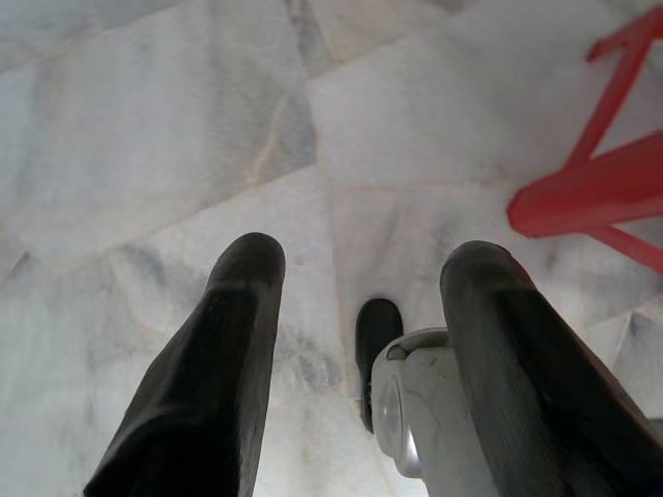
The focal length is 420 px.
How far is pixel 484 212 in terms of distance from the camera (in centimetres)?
65.5

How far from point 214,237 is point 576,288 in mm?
565

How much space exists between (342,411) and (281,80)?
1.723ft

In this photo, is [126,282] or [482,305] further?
[126,282]

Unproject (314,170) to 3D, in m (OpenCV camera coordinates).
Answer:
(-0.031, -0.119, 0.662)

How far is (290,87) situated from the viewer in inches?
26.50

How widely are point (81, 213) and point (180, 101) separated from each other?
0.24 metres

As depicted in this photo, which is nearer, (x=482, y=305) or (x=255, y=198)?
(x=482, y=305)

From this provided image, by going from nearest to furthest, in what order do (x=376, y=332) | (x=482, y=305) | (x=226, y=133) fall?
(x=482, y=305) → (x=376, y=332) → (x=226, y=133)

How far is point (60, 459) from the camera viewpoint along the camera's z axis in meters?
0.64

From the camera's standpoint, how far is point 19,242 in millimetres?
664

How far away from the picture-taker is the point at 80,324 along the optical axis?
655 millimetres

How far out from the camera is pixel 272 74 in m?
0.68

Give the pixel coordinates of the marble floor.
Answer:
(186,134)

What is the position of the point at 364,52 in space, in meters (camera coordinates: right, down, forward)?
(0.048, -0.312, 0.677)

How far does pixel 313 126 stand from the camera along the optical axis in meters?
0.67

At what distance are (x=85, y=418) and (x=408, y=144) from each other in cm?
65.7

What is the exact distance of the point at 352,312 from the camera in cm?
64.5
